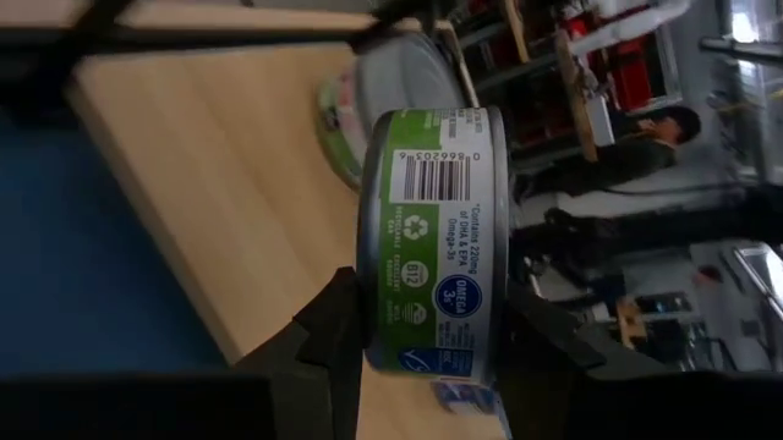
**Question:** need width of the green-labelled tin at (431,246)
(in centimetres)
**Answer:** 3.3 cm

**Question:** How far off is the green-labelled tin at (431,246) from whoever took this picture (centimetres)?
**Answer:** 8.9 cm

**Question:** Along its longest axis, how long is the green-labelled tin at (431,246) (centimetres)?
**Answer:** 6.7 cm

